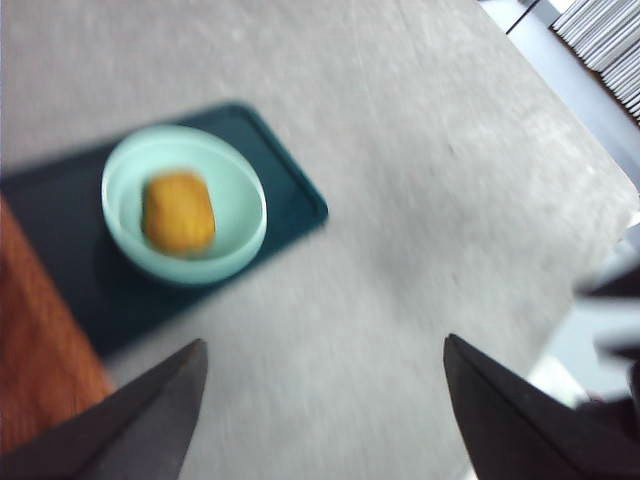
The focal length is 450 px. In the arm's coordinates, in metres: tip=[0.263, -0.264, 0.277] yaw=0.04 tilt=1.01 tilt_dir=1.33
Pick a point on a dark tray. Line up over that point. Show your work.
Dark tray: pixel (114, 300)
Where the gripper would land: (185, 473)
Offset right in the picture: about -0.074 m
Offset up in the picture: about 0.113 m
Picture right, in the arm's axes = (cos(yaw), sin(yaw)) = (cos(0.04), sin(0.04)) = (0.999, 0.040)
Picture up, in the arm's axes = (-sin(yaw), cos(yaw)) = (-0.040, 0.999)
Move = offset right * picture right + offset up * picture up = -0.074 * (0.999, 0.040) + 0.113 * (-0.040, 0.999) = (-0.078, 0.110) m
Goal = tip + move = (0.263, -0.264) + (-0.078, 0.110) = (0.185, -0.154) m
Distance to move = sqrt((-0.078)^2 + 0.110^2) = 0.135 m
Lined up already (within 0.02 m)? 0.135 >= 0.02, so no
